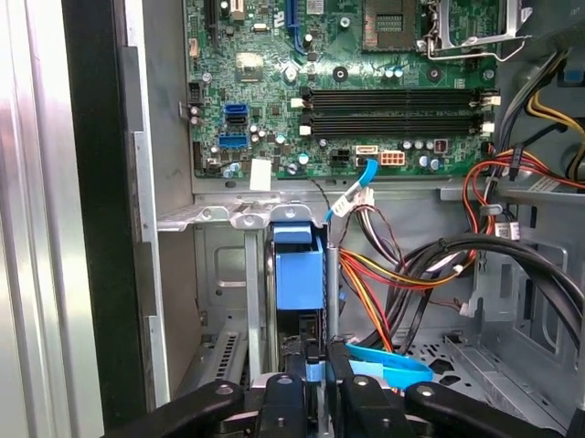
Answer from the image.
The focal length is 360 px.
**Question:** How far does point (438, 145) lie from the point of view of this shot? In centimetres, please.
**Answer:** 29.1 cm.

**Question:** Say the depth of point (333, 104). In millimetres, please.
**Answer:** 287 mm.

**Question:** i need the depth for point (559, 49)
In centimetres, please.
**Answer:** 27.3 cm.

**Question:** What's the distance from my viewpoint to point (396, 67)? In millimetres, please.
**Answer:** 288 mm.

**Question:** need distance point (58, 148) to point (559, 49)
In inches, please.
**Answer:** 16.3 in.

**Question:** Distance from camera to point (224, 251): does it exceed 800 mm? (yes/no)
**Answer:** No.

